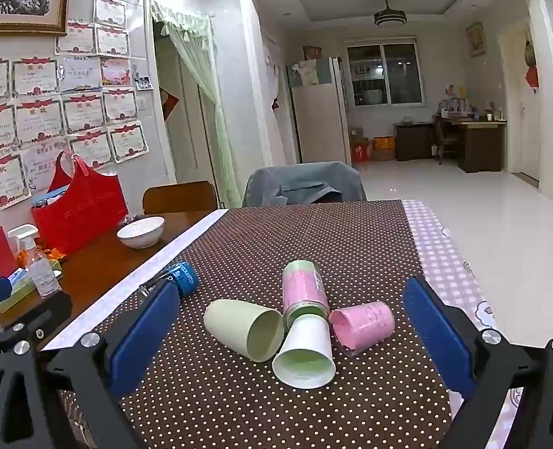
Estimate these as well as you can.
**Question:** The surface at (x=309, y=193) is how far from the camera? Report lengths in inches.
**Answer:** approx. 45.3 in

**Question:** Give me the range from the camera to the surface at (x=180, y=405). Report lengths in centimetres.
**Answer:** approx. 29.6 cm

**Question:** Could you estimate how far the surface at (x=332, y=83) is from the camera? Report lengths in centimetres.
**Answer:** approx. 347.2 cm

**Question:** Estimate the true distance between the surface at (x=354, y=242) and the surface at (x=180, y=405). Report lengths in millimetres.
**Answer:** approx. 503 mm

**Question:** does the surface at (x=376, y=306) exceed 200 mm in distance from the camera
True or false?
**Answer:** true

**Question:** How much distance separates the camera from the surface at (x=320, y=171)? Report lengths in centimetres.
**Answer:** approx. 115.3 cm

